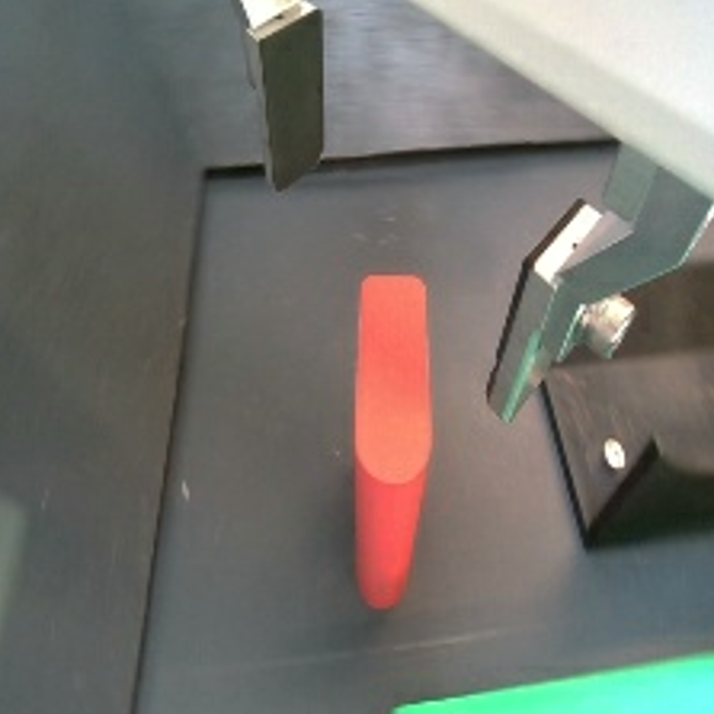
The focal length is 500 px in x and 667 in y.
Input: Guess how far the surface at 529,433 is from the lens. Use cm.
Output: Approximately 27.1 cm.
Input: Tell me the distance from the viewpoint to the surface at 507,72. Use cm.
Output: Approximately 35.9 cm.
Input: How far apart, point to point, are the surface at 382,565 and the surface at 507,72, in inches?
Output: Approximately 11.3 in.
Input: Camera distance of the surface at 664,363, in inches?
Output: Approximately 11.1 in.
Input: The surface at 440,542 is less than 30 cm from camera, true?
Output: Yes.
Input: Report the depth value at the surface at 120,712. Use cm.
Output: Approximately 20.1 cm.
